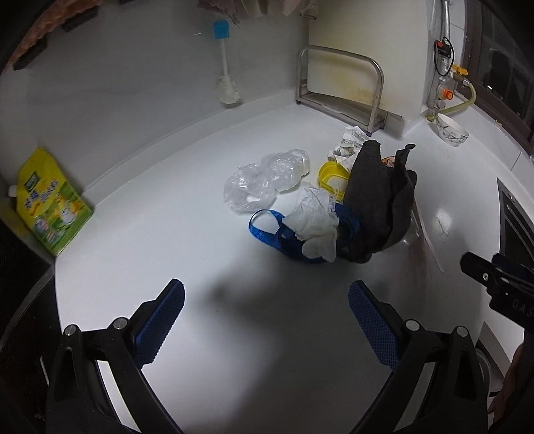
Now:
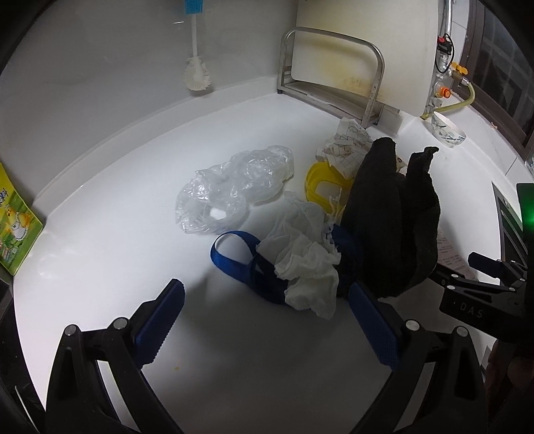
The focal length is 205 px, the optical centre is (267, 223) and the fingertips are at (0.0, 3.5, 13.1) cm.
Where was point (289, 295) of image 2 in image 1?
[304, 247]
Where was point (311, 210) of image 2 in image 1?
[322, 194]
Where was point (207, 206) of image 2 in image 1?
[246, 193]
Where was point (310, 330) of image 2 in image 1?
[323, 281]
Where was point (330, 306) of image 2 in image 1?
[332, 252]
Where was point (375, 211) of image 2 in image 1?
[364, 192]
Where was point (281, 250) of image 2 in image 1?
[300, 221]
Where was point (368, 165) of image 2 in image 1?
[360, 160]
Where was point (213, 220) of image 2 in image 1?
[251, 202]
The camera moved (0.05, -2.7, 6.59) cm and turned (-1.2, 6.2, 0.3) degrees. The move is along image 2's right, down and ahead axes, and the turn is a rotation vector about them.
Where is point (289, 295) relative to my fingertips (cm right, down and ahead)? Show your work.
In image 1: (304, 247)
Lens distortion: small
With the camera's turn undone = (304, 247) rotated by (1.2, -6.2, -0.3) degrees = (282, 242)
Shift in y = 242 - 295 = -53 px
Pixels from centre = 242 - 223 = 19 px
Depth = (focal length · move down - pixels from centre · move ahead) / shift = (205 · (-2.7) - 19 · 6.59) / (-53) = (-553.5 - 125.21) / (-53) = -678.71 / (-53) = 12.8 cm
Right of the camera ≈ 1.4 cm
Down from the camera ≈ 4.7 cm
From the fingertips = (right, down, depth) - fingertips = (1.4, 4.7, 12.8) - (0.0, 3.5, 13.1) = (1.4, 1.2, -0.3) cm
Is that point where the fingertips would close? maybe
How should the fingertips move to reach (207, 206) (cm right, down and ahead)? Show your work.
In image 1: (246, 193)
Lens distortion: small
With the camera's turn undone = (246, 193) rotated by (1.2, -6.2, -0.3) degrees = (223, 188)
Shift in y = 188 - 206 = -18 px
Pixels from centre = 188 - 223 = -35 px
Depth = (focal length · move down - pixels from centre · move ahead) / shift = (205 · (-2.7) - (-35) · 6.59) / (-18) = (-553.5 - (-230.65)) / (-18) = -322.85 / (-18) = 17.9 cm
Right of the camera ≈ -5.4 cm
Down from the camera ≈ -1.6 cm
From the fingertips = (right, down, depth) - fingertips = (-5.4, -1.6, 17.9) - (0.0, 3.5, 13.1) = (-5.4, -5.1, 4.8) cm
Is that point where the fingertips would close? no
